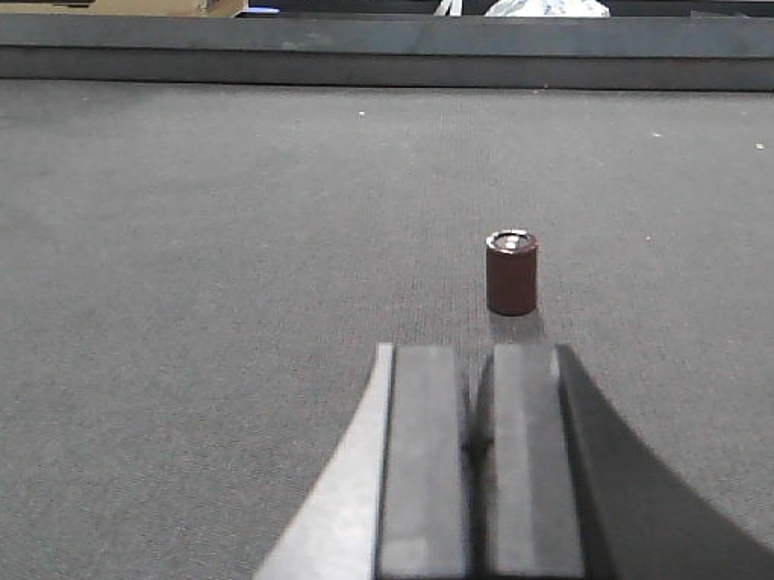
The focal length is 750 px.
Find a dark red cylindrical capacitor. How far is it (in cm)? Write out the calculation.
Position in the image: (514, 271)
Edge pixels: (511, 230), (511, 315)
Size in pixels = 315 - 230 = 85 px
Physical size ≈ 4.8 cm
Depth = focal length * physical size / size in pixels = 750 * 4.8 / 85 = 42.4 cm
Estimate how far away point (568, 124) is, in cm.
74.7
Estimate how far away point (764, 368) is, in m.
0.386
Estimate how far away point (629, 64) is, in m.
0.892
